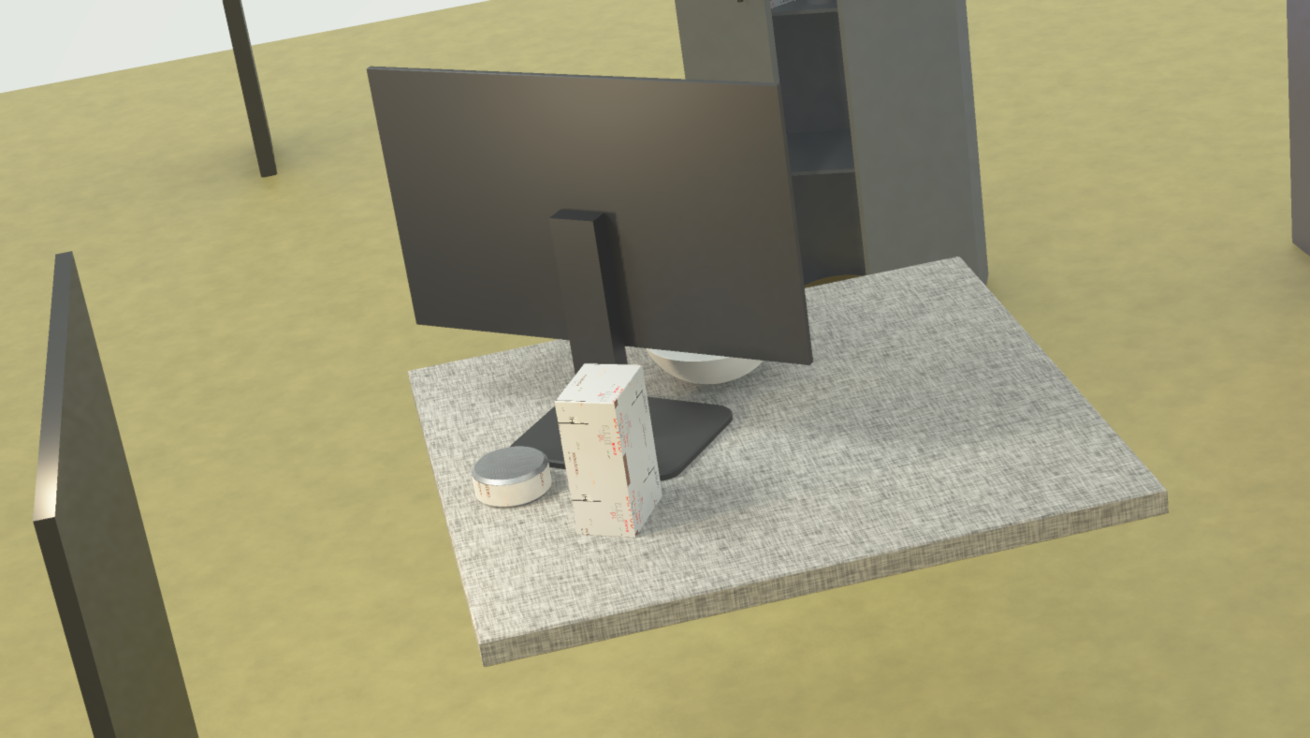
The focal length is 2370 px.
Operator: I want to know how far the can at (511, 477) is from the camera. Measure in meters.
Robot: 2.56
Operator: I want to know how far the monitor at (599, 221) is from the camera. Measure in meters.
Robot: 2.54
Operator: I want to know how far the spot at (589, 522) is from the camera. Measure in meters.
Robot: 2.48
